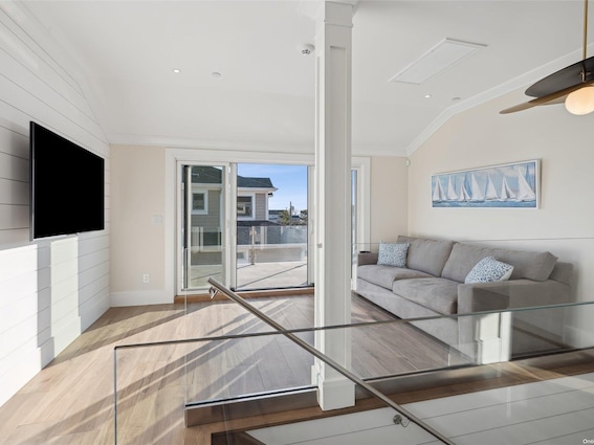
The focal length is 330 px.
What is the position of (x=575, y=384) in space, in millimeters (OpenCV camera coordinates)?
(1452, 849, 1802)

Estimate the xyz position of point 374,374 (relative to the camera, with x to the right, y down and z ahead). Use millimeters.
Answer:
(415, 819, 1818)

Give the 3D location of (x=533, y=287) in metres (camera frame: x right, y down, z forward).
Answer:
(1.99, 0.55, 2.89)

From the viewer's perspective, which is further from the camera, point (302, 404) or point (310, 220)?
point (310, 220)

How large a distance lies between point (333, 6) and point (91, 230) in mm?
2918

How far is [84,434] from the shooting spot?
1894mm

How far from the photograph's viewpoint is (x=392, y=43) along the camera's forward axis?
8.68ft

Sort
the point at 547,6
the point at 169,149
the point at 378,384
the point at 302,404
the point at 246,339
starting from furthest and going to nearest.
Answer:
the point at 169,149 > the point at 547,6 > the point at 302,404 > the point at 378,384 > the point at 246,339

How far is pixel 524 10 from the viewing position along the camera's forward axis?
7.54 feet

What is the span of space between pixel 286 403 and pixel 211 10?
2.46 metres

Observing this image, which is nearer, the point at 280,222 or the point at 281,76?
the point at 281,76

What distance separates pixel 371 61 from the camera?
9.72 feet

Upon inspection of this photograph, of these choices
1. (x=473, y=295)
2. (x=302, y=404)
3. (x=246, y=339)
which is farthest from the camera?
(x=473, y=295)

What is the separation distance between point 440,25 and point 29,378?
3929 mm

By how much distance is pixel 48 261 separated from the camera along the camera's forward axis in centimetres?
266

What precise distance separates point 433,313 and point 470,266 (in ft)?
2.44

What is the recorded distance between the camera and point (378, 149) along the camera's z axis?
5.10 m

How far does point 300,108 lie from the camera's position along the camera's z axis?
406 cm

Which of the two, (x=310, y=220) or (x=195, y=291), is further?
(x=310, y=220)

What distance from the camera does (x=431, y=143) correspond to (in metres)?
4.74

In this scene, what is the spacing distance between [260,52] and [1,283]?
8.19 ft

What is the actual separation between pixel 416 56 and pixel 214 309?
105 inches

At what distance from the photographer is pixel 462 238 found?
13.6 ft
